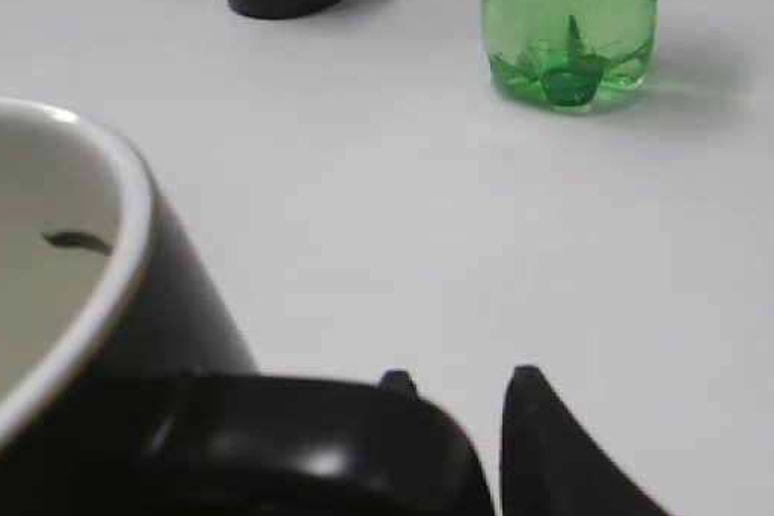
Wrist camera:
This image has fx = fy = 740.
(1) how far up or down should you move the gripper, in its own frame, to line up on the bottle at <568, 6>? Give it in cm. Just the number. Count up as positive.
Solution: 5.4
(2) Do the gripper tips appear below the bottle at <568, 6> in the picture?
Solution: yes
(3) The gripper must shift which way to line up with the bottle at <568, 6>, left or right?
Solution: right
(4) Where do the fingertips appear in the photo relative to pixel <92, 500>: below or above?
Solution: above
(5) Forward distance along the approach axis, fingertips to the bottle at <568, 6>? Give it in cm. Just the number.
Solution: 14.5
